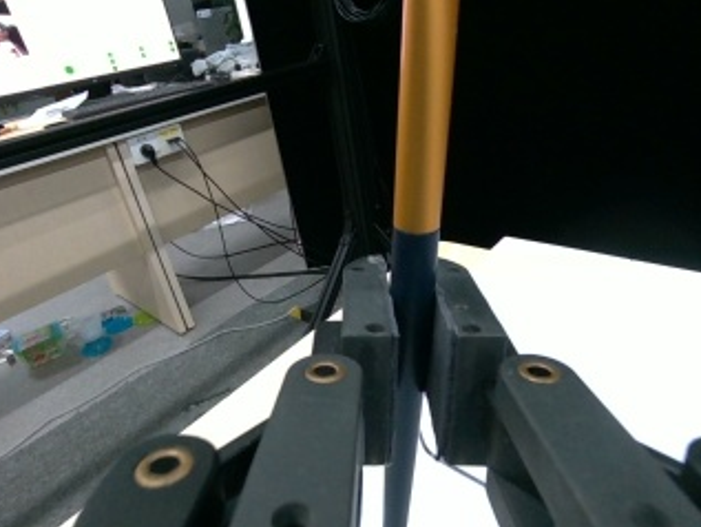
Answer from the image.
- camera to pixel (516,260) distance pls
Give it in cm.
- Approximately 47.9 cm.
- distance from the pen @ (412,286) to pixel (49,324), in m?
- The distance is about 1.977 m.
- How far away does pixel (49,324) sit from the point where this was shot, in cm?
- 172.9 cm, roughly.
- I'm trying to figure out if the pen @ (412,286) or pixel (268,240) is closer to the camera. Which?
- Pretty sure it's the pen @ (412,286).
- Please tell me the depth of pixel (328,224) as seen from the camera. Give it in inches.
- I'd estimate 59.0 in.
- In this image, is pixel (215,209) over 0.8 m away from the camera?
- yes
